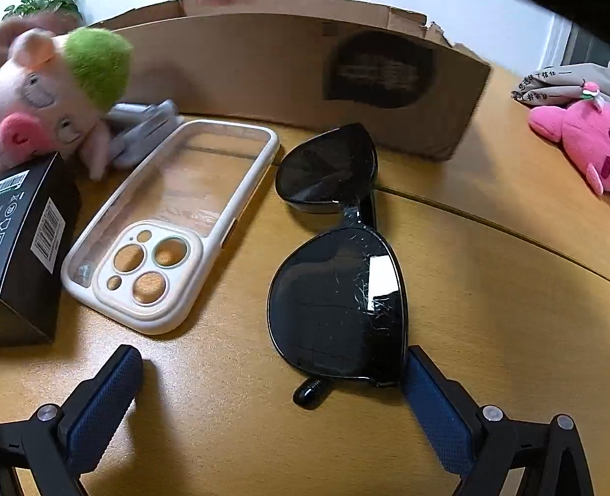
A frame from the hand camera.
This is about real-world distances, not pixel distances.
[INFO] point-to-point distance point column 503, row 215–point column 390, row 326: 14.7 centimetres
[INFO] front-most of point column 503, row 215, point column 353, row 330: point column 353, row 330
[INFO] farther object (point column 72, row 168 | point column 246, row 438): point column 72, row 168
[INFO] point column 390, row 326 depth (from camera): 10.0 centimetres
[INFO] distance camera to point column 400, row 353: 9.7 centimetres
